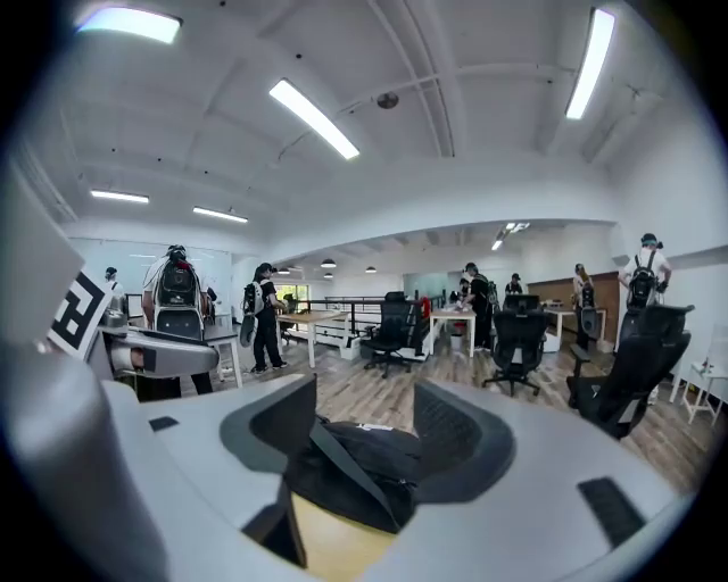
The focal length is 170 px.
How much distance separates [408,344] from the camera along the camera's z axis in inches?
97.35

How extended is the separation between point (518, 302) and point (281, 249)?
5098 mm

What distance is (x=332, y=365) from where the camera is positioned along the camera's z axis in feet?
8.627

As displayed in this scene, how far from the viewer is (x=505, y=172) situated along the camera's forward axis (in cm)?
197.3

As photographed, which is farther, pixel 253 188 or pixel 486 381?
pixel 253 188

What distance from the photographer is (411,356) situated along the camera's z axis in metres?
2.731

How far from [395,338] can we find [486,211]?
242.4 cm

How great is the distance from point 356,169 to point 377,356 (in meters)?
3.682

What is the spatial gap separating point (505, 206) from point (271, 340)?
13.342 ft

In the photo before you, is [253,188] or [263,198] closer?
[253,188]

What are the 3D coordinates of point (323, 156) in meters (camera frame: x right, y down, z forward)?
(-0.814, -2.544, 2.665)

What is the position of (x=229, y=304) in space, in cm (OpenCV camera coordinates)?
(-377.8, 33.3, 395.1)

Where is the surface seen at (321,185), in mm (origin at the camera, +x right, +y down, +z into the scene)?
(-1083, -2516, 3608)

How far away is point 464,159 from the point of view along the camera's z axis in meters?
2.268

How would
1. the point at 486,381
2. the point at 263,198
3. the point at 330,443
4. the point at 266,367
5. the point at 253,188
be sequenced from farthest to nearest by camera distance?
the point at 263,198, the point at 253,188, the point at 266,367, the point at 486,381, the point at 330,443

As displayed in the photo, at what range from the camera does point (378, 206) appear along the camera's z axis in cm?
305.5

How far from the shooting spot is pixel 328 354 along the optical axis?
312.2cm

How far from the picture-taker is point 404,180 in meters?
2.795

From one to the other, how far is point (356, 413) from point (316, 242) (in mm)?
3469

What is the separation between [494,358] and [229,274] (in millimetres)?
5849

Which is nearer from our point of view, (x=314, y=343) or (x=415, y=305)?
(x=415, y=305)

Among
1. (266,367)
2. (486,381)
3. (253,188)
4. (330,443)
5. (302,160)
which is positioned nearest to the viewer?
(330,443)

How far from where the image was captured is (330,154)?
2620mm
